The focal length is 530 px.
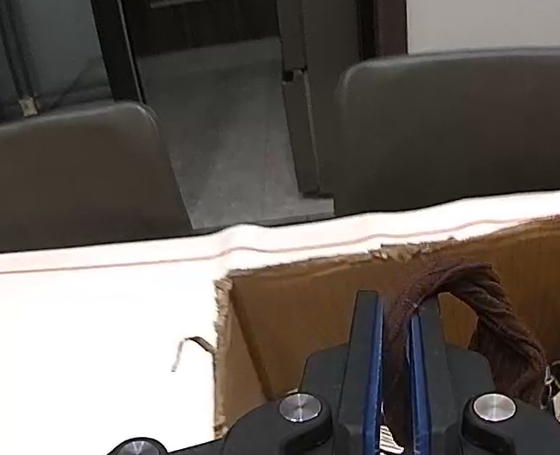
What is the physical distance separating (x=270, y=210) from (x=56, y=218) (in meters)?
1.287

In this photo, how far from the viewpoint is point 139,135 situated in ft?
1.758

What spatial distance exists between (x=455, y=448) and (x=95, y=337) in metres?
0.409

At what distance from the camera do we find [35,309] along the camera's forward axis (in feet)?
1.541

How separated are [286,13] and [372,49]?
0.293m

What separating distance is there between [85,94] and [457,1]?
3.485 ft

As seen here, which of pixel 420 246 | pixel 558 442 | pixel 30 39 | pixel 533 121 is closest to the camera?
pixel 558 442

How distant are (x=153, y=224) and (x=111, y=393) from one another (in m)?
0.221

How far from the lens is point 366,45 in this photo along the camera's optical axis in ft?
4.507

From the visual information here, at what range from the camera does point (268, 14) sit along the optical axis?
3010 mm

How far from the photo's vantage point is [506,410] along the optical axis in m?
0.074

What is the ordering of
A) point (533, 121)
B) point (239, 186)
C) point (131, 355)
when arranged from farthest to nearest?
1. point (239, 186)
2. point (533, 121)
3. point (131, 355)

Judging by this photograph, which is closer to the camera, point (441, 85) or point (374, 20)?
point (441, 85)

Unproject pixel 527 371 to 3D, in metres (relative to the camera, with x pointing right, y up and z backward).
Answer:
(0.058, -0.036, -0.113)

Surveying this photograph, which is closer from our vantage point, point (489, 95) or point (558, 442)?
point (558, 442)

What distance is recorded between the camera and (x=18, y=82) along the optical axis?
55.01 inches

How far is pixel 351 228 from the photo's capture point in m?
0.499

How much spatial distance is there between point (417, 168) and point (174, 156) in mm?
1833

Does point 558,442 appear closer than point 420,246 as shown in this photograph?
Yes

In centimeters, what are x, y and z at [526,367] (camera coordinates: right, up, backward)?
(5.8, -3.5, -11.4)

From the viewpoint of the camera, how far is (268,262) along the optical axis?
18.70 inches

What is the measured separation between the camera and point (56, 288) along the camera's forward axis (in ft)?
1.612

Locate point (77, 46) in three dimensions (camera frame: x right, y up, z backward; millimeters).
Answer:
(-591, 482, -1349)
